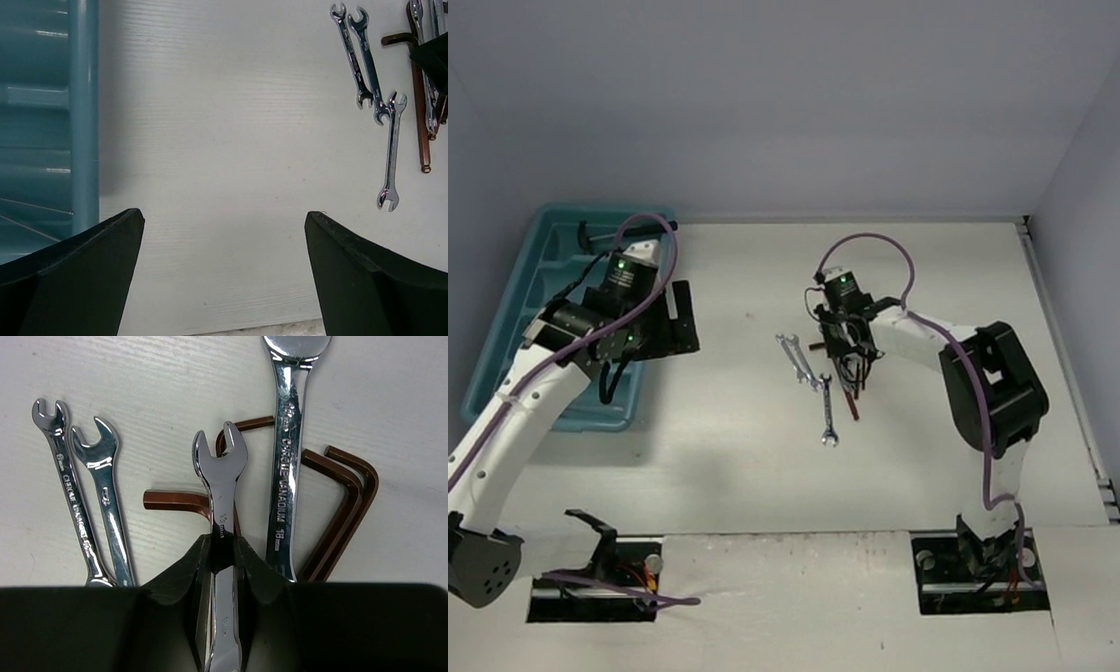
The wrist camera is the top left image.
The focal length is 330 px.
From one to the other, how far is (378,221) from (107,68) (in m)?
0.367

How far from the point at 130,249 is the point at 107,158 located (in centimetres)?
22.8

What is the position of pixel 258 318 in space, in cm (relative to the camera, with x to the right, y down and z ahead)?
(4.4, 19.2, 40.9)

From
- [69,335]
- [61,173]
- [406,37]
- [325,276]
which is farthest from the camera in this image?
[406,37]

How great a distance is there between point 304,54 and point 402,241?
0.912ft

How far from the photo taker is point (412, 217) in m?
0.422

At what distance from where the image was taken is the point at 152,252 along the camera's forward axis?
371 millimetres

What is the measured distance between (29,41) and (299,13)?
0.267m

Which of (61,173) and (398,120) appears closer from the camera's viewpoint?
(61,173)

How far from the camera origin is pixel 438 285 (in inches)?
2.37

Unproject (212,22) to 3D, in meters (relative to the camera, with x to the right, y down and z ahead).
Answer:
(-0.011, -0.149, 0.340)

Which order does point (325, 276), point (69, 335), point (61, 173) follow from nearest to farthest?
point (69, 335), point (325, 276), point (61, 173)

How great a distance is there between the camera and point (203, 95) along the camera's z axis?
1.152ft

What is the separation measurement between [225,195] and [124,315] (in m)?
0.184

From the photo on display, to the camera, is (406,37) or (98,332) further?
(406,37)

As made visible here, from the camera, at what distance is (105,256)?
111 millimetres

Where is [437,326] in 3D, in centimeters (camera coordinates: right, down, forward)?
(3.6, 2.7, 5.2)

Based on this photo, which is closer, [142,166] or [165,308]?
[142,166]

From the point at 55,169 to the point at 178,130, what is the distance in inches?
5.02

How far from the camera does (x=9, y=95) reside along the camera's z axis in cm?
27.2

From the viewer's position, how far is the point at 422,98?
1.282ft

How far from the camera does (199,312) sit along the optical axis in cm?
39.4

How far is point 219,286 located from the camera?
15.46 inches
